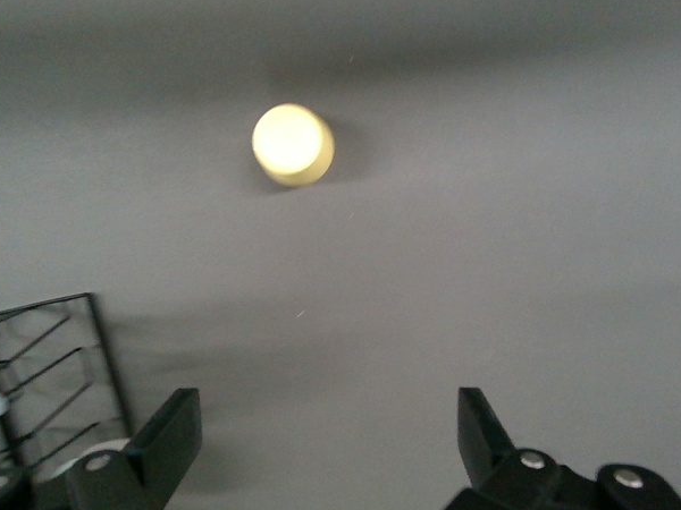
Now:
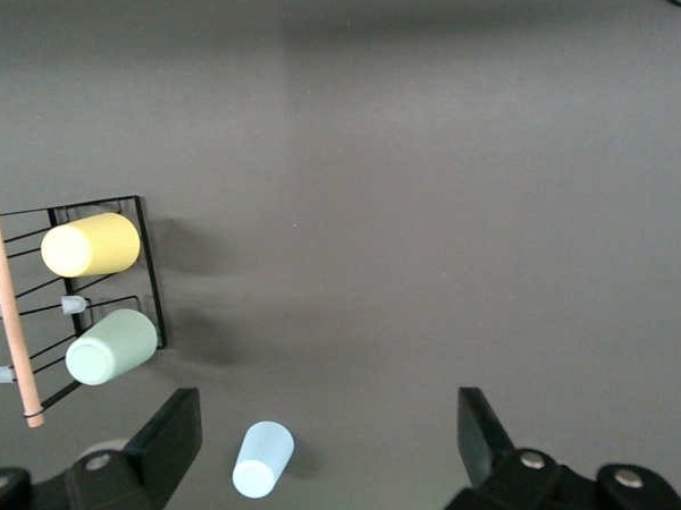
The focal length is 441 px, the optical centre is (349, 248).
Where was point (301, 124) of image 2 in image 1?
[300, 187]
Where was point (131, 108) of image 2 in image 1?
[73, 181]
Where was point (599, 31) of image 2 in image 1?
[647, 58]
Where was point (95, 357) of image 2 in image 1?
out of view
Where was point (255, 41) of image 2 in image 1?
[234, 88]
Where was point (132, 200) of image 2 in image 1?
[83, 299]
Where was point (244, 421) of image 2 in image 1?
out of view
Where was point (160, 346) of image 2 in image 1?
hidden
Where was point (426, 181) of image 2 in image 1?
[458, 247]
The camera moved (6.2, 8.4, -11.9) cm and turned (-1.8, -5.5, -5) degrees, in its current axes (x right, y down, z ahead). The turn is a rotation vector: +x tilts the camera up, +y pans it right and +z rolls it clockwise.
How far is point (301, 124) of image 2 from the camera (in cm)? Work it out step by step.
Same point in image 1: (300, 187)
Lens distortion: small
With the camera's turn undone = (300, 187) rotated by (1.8, 5.5, 5) degrees = (348, 171)
Disparity in x = 348 - 301 = 47 px
Pixels from centre = 348 - 349 = -1 px
Depth = (focal length * move right - pixels from centre * move ahead) / disparity = (441 * 6.2 - (-1) * (-11.9)) / 47 = (2734.2 - 11.9) / 47 = 2722.3 / 47 = 57.9 cm
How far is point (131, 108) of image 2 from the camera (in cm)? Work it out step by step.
Same point in image 1: (73, 181)
Lens distortion: small
With the camera's turn undone = (73, 181) rotated by (1.8, 5.5, 5) degrees = (134, 150)
Disparity in y = 150 - 108 = 42 px
Pixels from centre = 150 - 248 = -98 px
Depth = (focal length * move down - pixels from centre * move ahead) / disparity = (441 * 8.4 - (-98) * (-11.9)) / 42 = (3704.4 - 1166.2) / 42 = 2538.2 / 42 = 60.4 cm
